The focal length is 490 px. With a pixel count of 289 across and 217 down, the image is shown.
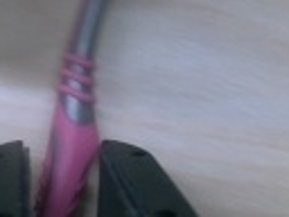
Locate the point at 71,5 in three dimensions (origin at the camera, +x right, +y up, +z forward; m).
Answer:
(-0.018, 0.025, 0.120)

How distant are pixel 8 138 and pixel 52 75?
0.019 metres

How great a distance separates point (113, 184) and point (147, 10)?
0.167ft

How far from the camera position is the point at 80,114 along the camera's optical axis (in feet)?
0.309

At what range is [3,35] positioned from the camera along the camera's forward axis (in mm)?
118

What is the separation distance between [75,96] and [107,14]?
0.098 feet

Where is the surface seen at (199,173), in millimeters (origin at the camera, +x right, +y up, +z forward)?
(12, -15, 117)

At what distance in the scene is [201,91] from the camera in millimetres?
120

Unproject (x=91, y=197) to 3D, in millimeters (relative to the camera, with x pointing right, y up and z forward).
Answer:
(-10, -18, 97)

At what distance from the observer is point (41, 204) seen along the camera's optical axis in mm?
93

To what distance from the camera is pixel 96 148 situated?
3.83 inches

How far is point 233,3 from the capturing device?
123mm

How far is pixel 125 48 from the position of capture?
12.0cm

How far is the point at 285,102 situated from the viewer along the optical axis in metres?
0.121

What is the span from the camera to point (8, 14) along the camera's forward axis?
0.389 ft

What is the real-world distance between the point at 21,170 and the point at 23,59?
0.132ft

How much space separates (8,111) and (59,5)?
0.028m
